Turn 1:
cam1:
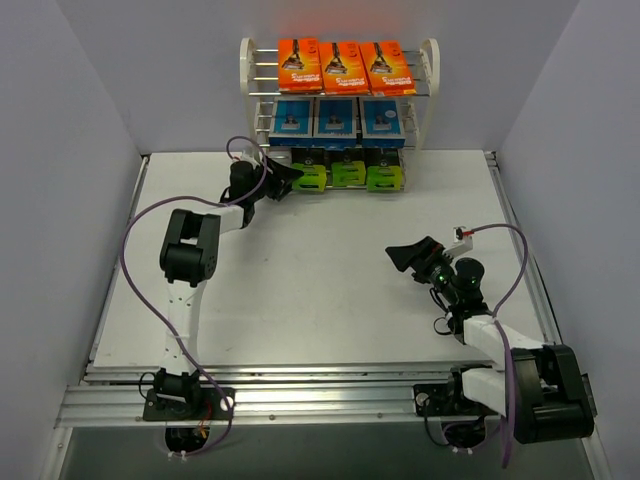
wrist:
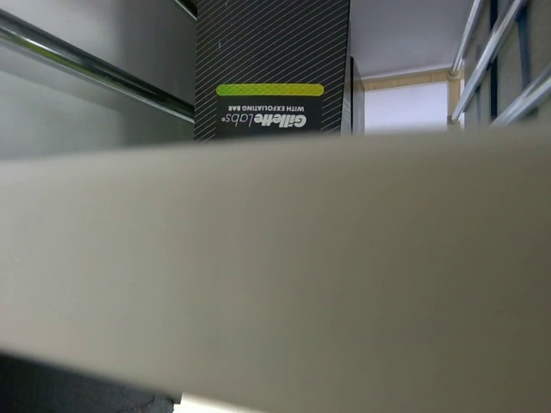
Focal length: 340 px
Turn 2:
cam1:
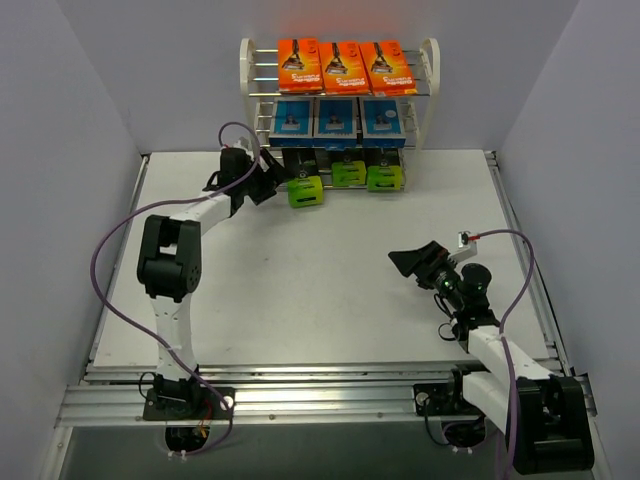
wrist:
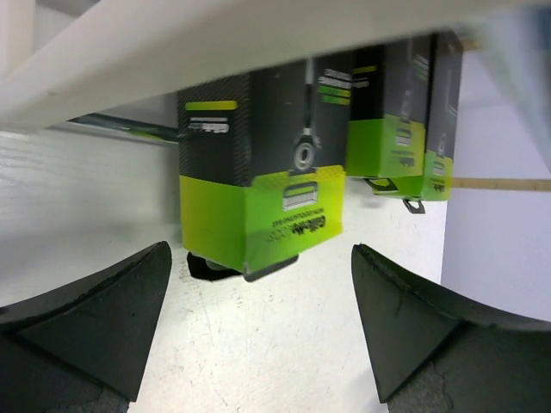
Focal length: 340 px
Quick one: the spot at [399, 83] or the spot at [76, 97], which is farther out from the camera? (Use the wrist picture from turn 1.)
the spot at [399, 83]

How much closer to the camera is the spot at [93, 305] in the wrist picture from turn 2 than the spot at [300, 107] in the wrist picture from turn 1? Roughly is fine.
0.03 m

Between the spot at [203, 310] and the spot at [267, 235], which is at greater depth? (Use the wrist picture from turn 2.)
the spot at [203, 310]

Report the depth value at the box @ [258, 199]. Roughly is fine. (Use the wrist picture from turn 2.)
0.17 m

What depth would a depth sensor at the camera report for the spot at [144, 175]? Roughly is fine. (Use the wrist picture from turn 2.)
0.21 m

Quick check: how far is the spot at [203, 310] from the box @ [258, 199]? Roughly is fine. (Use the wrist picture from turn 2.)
0.12 m

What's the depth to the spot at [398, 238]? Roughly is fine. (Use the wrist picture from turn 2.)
0.51 m

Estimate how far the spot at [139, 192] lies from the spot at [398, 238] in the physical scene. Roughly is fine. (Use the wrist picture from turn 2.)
0.41 m

